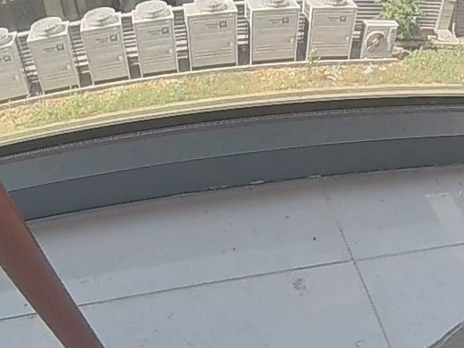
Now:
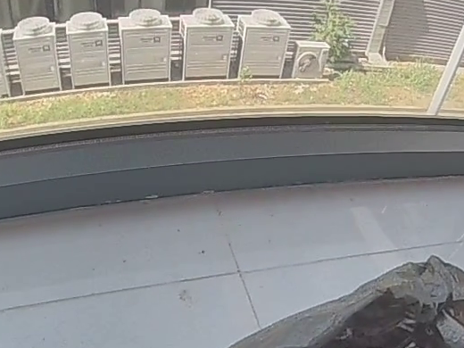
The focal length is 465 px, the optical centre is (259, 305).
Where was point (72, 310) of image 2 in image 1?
[184, 300]
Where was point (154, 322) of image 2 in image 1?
[270, 312]
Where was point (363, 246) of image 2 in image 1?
out of view
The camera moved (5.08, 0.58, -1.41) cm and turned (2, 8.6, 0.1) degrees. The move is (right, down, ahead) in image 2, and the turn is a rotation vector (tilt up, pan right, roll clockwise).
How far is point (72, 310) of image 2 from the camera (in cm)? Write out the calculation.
Match in image 1: (184, 300)
Lens distortion: too large to triangulate
Depth ≈ 47.6 cm
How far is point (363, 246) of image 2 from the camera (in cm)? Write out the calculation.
Match in image 1: out of view, so can't triangulate
Depth ≈ 60.1 cm
